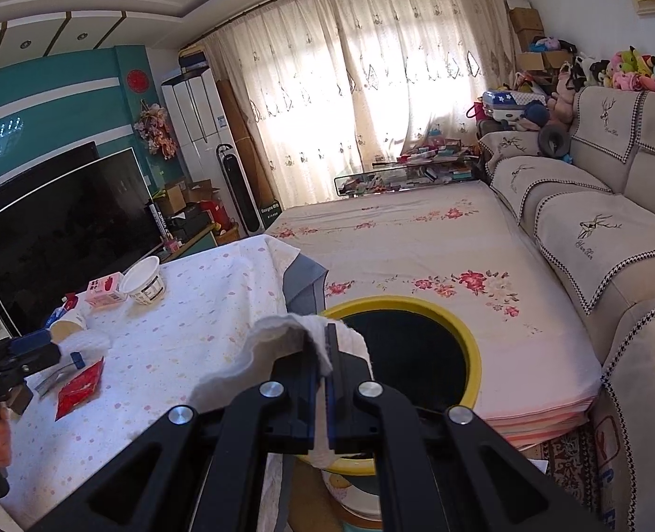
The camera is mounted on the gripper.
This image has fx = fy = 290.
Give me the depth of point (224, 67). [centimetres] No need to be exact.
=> Maybe 237 cm.
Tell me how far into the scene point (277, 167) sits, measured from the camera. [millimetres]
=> 2862 mm, roughly.
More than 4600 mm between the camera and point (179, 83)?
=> No.
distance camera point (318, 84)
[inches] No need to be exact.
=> Close to 93 in.
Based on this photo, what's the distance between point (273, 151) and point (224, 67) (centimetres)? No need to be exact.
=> Best guess: 113 cm.
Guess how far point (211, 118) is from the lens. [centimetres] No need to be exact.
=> Somewhere near 230 cm.
